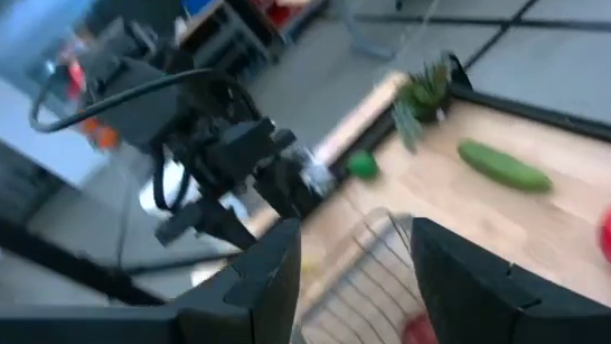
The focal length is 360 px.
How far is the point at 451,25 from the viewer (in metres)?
2.484

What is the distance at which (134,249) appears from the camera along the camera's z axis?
3.355 metres

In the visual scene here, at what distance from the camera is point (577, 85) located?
5.024 feet

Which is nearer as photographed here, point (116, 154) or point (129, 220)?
point (116, 154)

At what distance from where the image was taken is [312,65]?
11.887 ft

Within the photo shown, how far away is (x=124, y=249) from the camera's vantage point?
3.505m

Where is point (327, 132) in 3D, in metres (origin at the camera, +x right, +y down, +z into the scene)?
(0.161, -0.287, 2.650)

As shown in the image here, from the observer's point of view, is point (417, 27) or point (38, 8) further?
point (38, 8)

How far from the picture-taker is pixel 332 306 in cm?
59.9

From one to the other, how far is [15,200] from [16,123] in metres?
1.117

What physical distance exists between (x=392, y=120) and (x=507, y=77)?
1.413 m

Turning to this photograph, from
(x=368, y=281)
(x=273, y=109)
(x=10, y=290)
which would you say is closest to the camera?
(x=368, y=281)

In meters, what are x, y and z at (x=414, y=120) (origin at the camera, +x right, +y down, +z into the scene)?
(0.213, -0.100, 0.698)

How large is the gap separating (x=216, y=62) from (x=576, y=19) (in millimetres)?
3433

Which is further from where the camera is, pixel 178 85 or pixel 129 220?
pixel 129 220

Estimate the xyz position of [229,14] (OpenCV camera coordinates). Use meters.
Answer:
(-0.824, -1.725, 3.971)

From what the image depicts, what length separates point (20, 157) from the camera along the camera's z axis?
4972mm

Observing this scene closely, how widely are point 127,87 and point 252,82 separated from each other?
438.0 cm

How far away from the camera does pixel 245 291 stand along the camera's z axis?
63mm

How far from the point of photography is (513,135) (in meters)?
0.576

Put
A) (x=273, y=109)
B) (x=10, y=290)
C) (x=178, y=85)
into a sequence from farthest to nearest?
(x=10, y=290) > (x=273, y=109) > (x=178, y=85)

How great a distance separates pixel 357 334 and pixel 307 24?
4.489 m

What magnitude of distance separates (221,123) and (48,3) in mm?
5057
